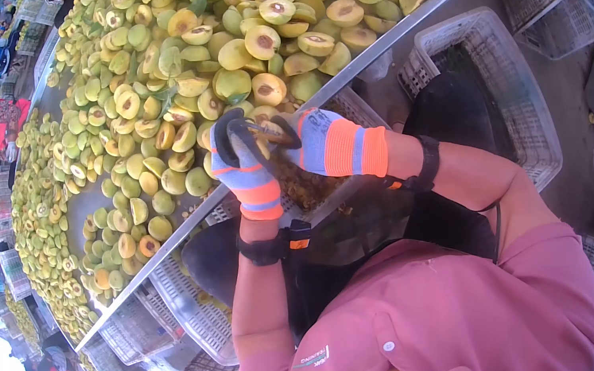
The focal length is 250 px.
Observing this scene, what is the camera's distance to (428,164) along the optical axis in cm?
24.8

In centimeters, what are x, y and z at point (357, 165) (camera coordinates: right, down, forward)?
(6.7, -2.2, 26.4)

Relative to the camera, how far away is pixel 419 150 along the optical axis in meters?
0.25

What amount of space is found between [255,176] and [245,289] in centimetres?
17.3

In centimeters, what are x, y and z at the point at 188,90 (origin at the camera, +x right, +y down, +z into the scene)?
(-18.3, -16.5, 36.7)

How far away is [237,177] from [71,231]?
850 mm

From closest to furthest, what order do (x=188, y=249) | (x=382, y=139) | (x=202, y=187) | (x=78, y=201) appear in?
(x=382, y=139) → (x=188, y=249) → (x=202, y=187) → (x=78, y=201)

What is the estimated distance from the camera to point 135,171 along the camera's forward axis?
1.549 feet

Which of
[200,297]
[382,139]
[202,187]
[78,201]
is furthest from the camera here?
[200,297]

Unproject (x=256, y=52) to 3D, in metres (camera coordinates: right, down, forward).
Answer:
(-0.059, -0.207, 0.337)

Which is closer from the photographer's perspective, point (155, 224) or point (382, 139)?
point (382, 139)

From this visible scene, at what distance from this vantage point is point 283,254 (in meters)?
0.34

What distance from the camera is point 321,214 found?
1.907 feet

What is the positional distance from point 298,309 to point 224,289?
133 millimetres

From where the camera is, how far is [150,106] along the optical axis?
1.410ft

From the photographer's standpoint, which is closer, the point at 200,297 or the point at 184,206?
the point at 184,206

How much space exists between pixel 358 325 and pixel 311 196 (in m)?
0.61

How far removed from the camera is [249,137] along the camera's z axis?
0.26 m

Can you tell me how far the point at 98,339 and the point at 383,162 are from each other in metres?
2.38

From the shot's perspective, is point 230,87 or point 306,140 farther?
point 230,87

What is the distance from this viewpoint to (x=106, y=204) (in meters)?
0.59

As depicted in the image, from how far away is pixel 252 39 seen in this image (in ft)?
1.07

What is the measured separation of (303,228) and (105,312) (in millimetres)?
811
